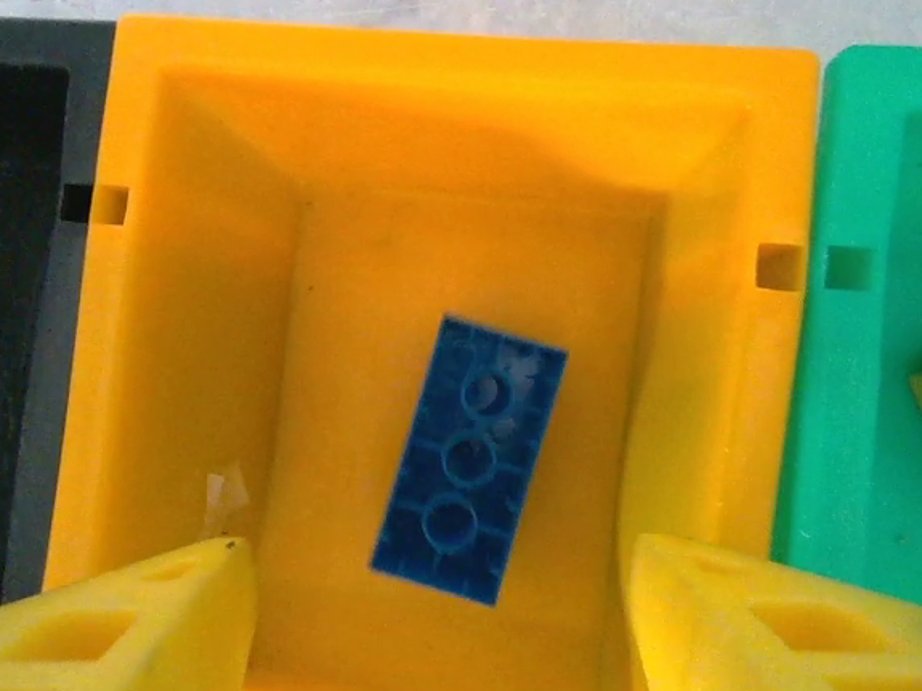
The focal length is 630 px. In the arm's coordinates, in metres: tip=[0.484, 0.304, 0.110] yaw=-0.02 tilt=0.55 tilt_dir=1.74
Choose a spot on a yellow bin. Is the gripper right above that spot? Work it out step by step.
Yellow bin: pixel (452, 106)
Spot straight below the gripper: (468, 495)
Error right in the image: about 0.002 m
Error up in the image: about 0.077 m
Image right, in the arm's axes = (cos(yaw), sin(yaw)) = (cos(-0.02), sin(-0.02)) = (1.000, -0.020)
Image up, in the arm's axes = (-sin(yaw), cos(yaw)) = (0.020, 1.000)
Move = error right * image right + error up * image up = 0.002 * (1.000, -0.020) + 0.077 * (0.020, 1.000) = (0.004, 0.077) m
Target = tip + move = (0.484, 0.304) + (0.004, 0.077) = (0.488, 0.381) m
Distance to move = sqrt(0.004^2 + 0.077^2) = 0.077 m
Lined up (within 0.02 m)? 0.077 >= 0.02, so no
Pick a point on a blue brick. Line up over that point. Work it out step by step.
Blue brick: pixel (469, 456)
Spot straight below the gripper: (468, 495)
Error right in the image: about 0.001 m
Error up in the image: about 0.010 m
Image right, in the arm's axes = (cos(yaw), sin(yaw)) = (cos(-0.02), sin(-0.02)) = (1.000, -0.020)
Image up, in the arm's axes = (-sin(yaw), cos(yaw)) = (0.020, 1.000)
Move = error right * image right + error up * image up = 0.001 * (1.000, -0.020) + 0.010 * (0.020, 1.000) = (0.001, 0.010) m
Target = tip + move = (0.484, 0.304) + (0.001, 0.010) = (0.485, 0.314) m
Distance to move = sqrt(0.001^2 + 0.010^2) = 0.010 m
Already lined up (within 0.02 m)? 0.010 < 0.02, so yes
